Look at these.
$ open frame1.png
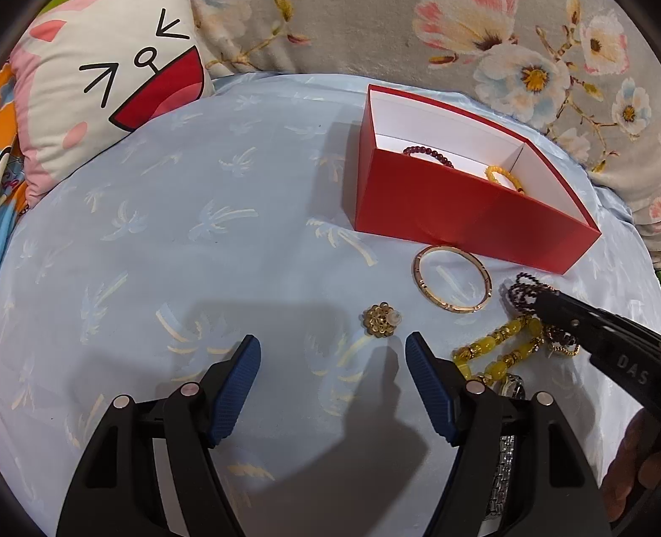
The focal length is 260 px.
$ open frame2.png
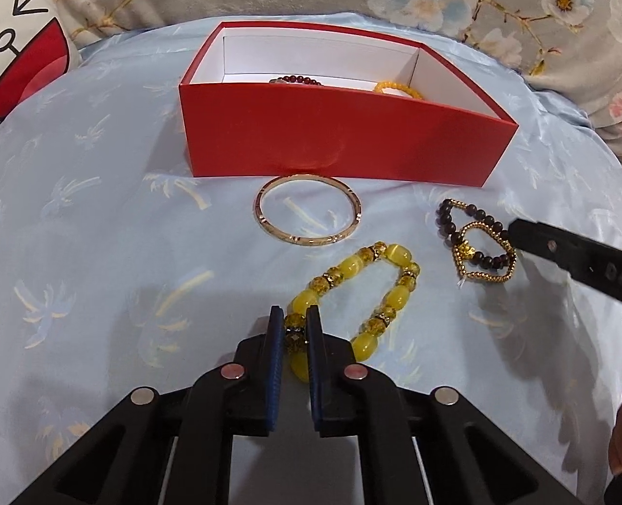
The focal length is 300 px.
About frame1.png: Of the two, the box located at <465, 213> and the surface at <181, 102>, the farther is the surface at <181, 102>.
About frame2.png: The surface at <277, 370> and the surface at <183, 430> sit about 0.037 m from each other.
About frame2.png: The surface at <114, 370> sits 0.102 m from the camera.
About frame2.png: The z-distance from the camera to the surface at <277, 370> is 0.083 m.
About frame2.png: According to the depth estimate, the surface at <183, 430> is 0.051 m from the camera.
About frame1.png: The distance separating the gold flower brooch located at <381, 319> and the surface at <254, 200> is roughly 0.129 m.
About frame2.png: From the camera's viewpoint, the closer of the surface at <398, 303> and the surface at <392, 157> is the surface at <398, 303>.
